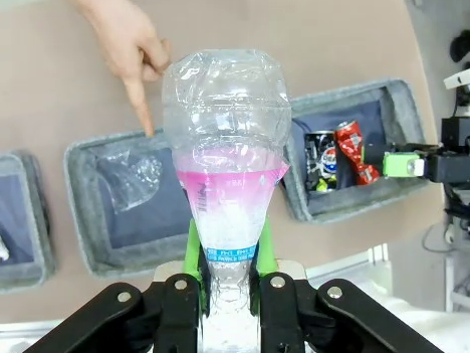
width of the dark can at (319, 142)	56 millimeters
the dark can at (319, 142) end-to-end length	109 millimeters
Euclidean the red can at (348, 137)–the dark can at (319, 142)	62 millimeters
